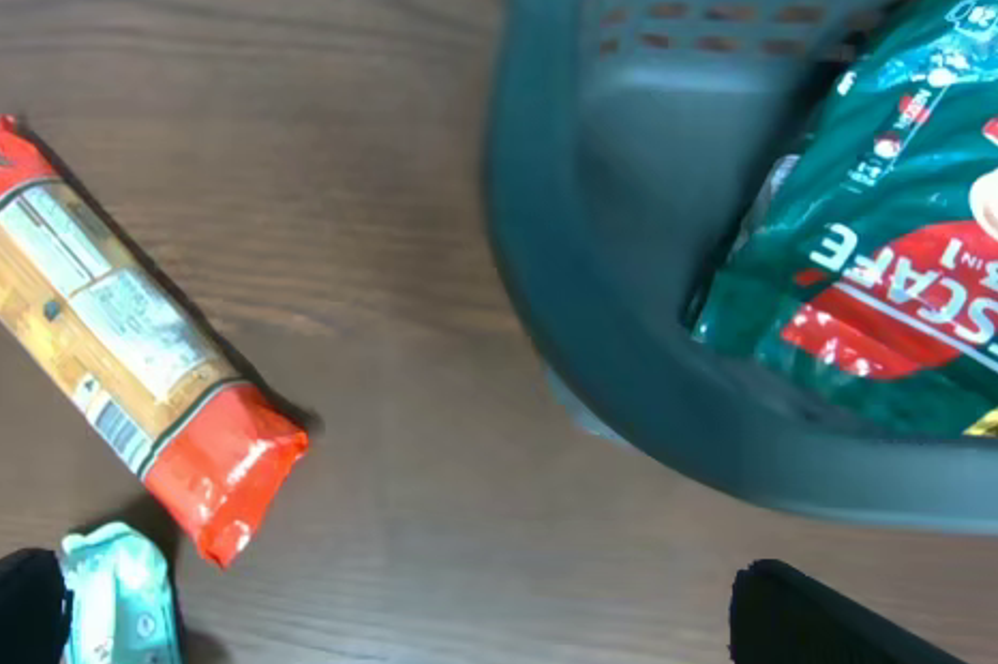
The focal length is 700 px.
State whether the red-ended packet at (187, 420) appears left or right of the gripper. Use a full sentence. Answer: Horizontally, the red-ended packet at (187, 420) is offset from the gripper to the left.
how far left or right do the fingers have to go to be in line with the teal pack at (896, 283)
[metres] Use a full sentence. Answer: I need to move sideways to line up with the teal pack at (896, 283), and the move is 0.232 m right.
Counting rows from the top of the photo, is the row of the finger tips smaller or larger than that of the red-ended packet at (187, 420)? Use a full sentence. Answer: The row number is larger for the finger tips.
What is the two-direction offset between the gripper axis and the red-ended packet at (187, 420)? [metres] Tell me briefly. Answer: Move 0.112 m left and 0.128 m down.
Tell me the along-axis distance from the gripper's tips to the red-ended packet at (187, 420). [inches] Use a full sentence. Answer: The remaining forward travel before the fingers are even with the red-ended packet at (187, 420) is 9.7 in.
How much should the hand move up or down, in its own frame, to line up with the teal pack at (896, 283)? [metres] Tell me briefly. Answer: The gripper should go 0.043 m down.
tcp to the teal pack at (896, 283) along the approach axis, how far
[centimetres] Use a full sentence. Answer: Only counting the approach direction, the teal pack at (896, 283) is forward of the fingertip plane by 23.0 cm.
